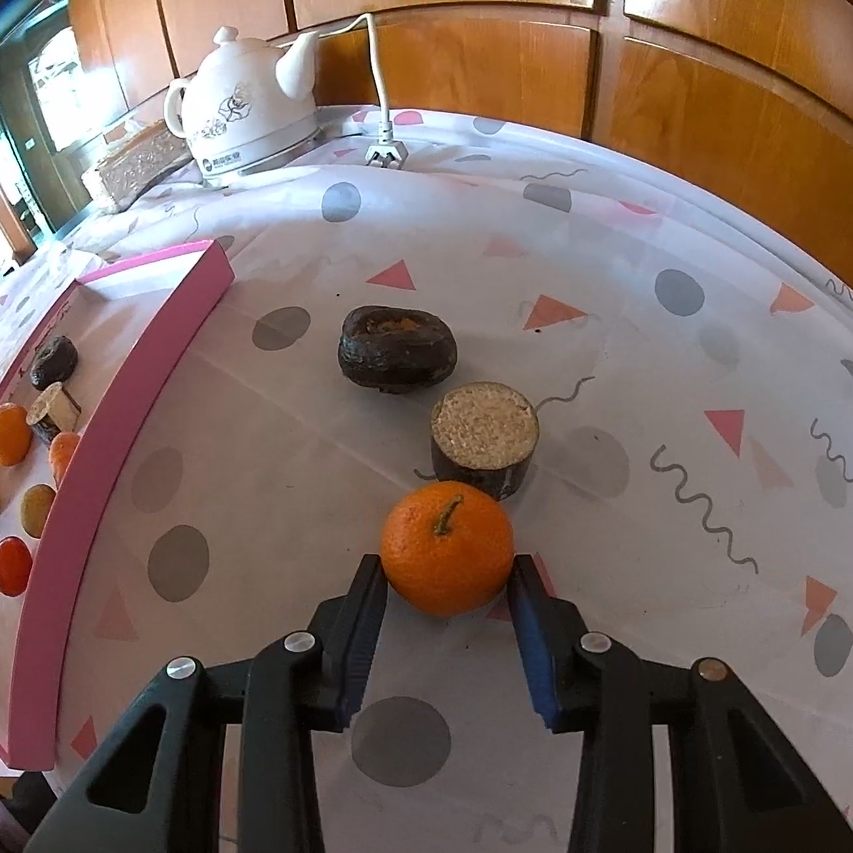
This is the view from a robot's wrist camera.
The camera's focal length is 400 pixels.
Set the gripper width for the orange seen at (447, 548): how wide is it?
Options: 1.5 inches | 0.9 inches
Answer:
1.5 inches
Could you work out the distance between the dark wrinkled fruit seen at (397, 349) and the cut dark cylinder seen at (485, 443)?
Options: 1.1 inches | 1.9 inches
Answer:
1.9 inches
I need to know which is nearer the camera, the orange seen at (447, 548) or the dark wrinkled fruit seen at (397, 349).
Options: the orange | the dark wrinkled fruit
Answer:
the orange
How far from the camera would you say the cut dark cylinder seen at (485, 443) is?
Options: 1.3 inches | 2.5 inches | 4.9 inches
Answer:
4.9 inches
